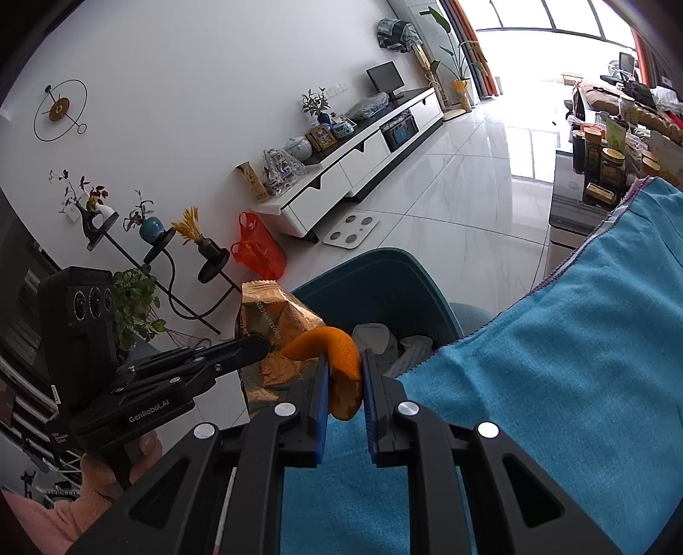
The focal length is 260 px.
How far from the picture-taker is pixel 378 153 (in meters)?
1.696

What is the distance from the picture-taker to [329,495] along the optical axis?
0.107m

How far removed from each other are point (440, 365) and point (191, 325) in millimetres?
1749

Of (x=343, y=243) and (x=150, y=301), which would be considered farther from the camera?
(x=343, y=243)

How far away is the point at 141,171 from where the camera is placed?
3.438 feet

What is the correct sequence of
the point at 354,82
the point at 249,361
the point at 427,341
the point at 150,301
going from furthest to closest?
1. the point at 354,82
2. the point at 150,301
3. the point at 427,341
4. the point at 249,361

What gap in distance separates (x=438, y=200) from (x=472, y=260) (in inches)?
21.02

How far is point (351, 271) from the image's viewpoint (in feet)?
0.992

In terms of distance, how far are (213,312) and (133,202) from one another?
0.891 metres

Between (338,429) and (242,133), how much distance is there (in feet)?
5.866

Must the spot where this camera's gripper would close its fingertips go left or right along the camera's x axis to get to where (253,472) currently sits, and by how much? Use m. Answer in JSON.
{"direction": "left", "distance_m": 0.023}

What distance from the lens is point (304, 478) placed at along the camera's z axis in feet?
0.390

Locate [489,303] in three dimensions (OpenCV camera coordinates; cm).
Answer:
(55.7, 3.0, 89.3)

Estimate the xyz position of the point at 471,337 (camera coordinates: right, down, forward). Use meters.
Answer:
(0.075, 0.024, 0.141)

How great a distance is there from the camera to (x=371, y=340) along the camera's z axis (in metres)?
0.339

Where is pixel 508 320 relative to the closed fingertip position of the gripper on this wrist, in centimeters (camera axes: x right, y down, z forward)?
(9.4, -2.2, 0.0)

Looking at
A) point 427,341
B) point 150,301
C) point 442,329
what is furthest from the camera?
point 150,301

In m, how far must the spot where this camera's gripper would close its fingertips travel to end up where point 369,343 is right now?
0.213

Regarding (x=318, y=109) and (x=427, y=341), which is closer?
(x=427, y=341)

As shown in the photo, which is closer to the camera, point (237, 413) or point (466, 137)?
point (237, 413)

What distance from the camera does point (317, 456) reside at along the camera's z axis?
0.214 feet

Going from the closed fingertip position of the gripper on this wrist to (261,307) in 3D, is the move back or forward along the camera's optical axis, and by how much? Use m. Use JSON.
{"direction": "forward", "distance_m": 0.050}

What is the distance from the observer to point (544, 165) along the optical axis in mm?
1196

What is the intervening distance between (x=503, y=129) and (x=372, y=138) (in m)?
1.256

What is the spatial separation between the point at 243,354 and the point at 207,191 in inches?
62.24

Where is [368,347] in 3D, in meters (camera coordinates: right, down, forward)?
(0.032, 0.067, 0.337)

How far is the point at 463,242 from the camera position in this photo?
3.710 feet
